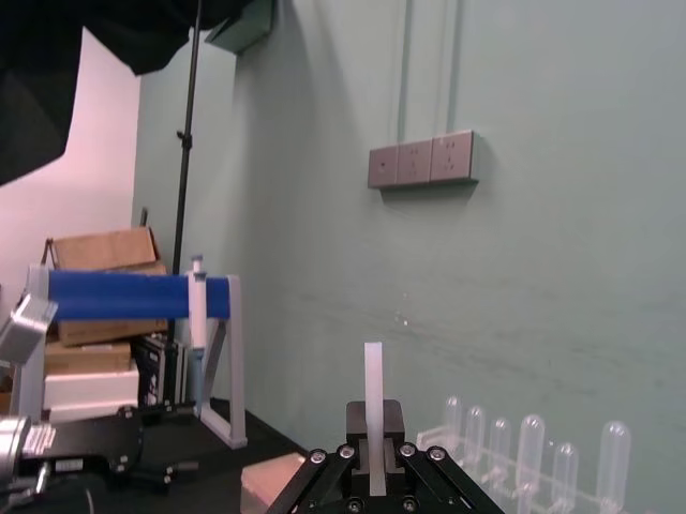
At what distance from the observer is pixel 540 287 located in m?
0.687

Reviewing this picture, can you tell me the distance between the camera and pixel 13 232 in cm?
212.6

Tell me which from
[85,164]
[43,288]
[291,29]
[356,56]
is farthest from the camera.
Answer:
[85,164]

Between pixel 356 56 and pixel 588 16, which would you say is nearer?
pixel 588 16

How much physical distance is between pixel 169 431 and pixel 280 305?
0.574 meters

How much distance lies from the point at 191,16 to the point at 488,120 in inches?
33.26

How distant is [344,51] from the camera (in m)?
1.077

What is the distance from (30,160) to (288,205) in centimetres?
67.4

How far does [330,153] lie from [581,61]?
24.04 inches

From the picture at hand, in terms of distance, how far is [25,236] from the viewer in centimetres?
215.5

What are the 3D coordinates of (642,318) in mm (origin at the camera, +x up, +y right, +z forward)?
(-76, 411, 581)

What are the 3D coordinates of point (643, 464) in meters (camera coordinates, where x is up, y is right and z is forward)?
(-0.275, 0.405, 0.572)

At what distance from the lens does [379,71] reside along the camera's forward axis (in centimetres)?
98.1

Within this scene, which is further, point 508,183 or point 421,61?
point 421,61

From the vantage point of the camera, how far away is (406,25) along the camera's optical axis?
0.922 m

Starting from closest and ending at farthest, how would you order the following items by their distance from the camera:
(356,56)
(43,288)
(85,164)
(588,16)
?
(43,288)
(588,16)
(356,56)
(85,164)

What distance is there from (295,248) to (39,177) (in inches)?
70.74

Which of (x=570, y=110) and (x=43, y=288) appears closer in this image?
(x=43, y=288)

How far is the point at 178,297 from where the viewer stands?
654 mm

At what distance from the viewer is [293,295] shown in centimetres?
120.8

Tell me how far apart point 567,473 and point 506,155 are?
0.595 metres

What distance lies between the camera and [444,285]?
0.828 m

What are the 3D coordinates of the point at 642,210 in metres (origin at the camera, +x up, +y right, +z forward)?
(0.075, 0.415, 0.587)
